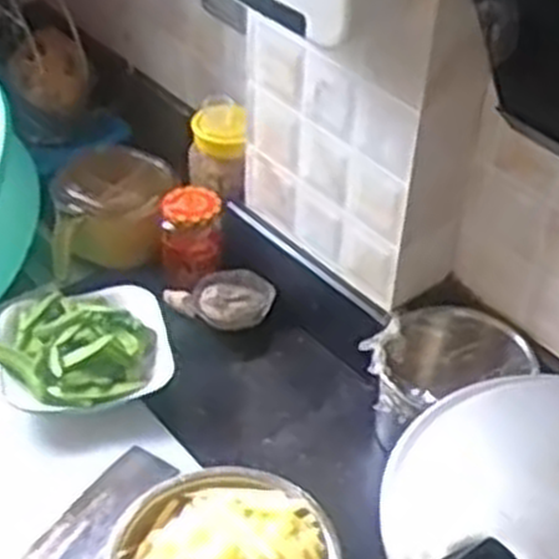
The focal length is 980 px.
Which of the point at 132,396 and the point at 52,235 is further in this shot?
the point at 52,235

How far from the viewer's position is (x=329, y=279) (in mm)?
1116

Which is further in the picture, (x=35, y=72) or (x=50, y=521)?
(x=35, y=72)

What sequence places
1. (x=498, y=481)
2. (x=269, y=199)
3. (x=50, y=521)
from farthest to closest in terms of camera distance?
1. (x=269, y=199)
2. (x=50, y=521)
3. (x=498, y=481)

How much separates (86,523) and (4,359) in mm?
220

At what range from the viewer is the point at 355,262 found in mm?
1056

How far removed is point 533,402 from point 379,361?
277 millimetres

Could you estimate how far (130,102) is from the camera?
134.0 centimetres

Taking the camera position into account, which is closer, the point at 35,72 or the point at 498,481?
the point at 498,481

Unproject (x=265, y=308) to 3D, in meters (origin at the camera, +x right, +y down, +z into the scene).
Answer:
(-0.016, 0.034, 1.134)

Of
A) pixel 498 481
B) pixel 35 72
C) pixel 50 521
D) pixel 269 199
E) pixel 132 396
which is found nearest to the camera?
pixel 498 481

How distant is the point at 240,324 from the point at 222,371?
6.3 cm

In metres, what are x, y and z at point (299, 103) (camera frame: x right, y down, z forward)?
(0.020, -0.175, 1.009)

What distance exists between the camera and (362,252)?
104.0 centimetres

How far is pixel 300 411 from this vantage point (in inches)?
41.21

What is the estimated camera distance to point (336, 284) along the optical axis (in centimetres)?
111.6

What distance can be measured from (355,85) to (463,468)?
41.8 centimetres

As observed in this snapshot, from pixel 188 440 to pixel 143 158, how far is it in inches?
14.61

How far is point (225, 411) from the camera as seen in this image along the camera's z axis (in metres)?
1.056

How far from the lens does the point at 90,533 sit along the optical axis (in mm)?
883

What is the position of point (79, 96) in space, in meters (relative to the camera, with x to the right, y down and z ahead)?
(-0.268, -0.243, 1.356)

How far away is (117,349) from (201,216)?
19.7 centimetres

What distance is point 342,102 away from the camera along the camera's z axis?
0.959m
